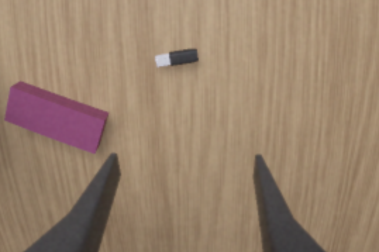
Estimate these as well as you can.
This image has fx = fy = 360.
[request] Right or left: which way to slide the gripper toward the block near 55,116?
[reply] Left.
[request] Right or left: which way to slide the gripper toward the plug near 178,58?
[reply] Left.
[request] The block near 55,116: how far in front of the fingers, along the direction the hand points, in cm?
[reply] 20.0 cm.
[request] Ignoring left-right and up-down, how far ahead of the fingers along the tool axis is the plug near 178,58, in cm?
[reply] 23.7 cm.
